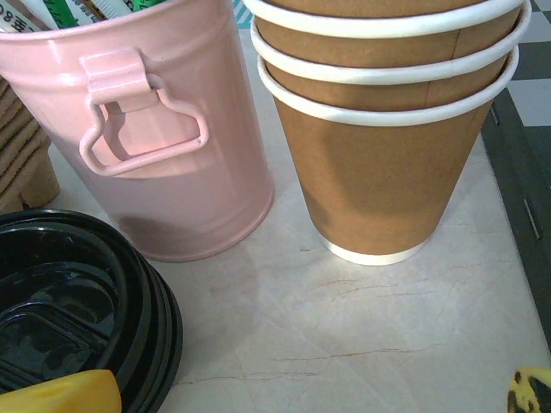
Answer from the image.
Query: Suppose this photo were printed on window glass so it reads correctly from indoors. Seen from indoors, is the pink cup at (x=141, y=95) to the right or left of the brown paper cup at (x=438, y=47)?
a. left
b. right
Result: a. left
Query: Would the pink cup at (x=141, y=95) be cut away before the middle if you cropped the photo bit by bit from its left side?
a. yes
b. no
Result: a. yes
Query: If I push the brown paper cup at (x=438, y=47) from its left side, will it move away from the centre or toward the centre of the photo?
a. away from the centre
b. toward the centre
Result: a. away from the centre
